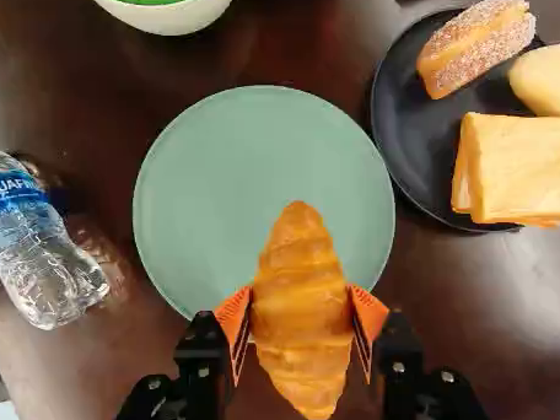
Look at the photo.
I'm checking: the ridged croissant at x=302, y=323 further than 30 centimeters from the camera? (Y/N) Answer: N
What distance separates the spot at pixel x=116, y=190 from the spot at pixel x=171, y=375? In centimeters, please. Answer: 19.0
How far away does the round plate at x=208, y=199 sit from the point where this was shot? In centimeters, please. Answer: 30.6
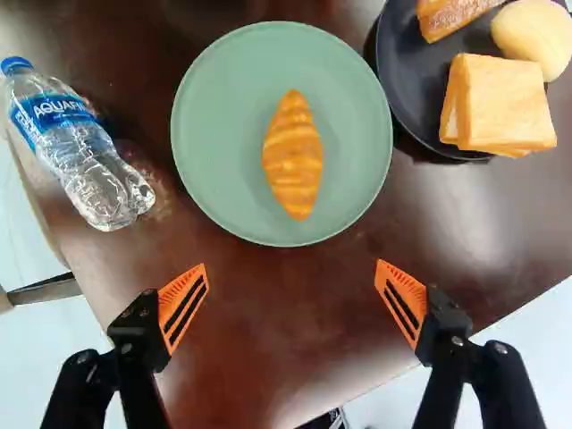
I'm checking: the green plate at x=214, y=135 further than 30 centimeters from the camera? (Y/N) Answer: N
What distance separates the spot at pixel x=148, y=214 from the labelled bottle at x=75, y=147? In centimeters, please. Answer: 8.9
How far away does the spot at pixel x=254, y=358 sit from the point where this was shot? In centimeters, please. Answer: 27.4
